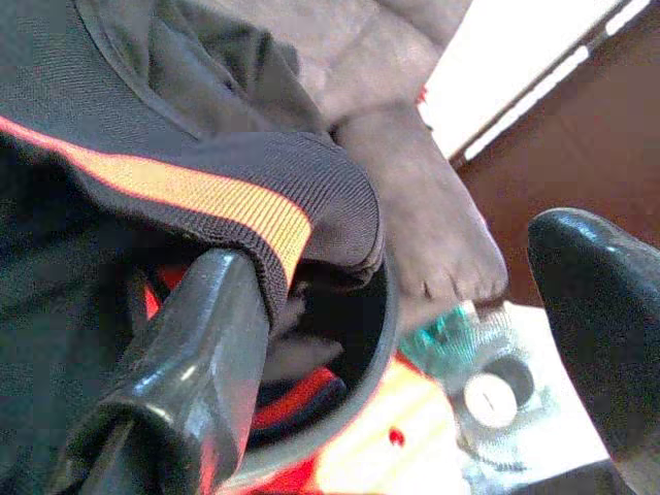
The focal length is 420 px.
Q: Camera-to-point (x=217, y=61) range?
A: 21 centimetres.
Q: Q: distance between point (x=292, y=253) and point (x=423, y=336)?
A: 101 centimetres.
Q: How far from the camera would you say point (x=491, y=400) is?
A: 85 centimetres.
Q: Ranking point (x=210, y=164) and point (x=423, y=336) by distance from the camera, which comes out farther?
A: Point (x=423, y=336).
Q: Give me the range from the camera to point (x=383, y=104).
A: 105 centimetres.
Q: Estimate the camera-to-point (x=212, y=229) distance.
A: 8 centimetres.
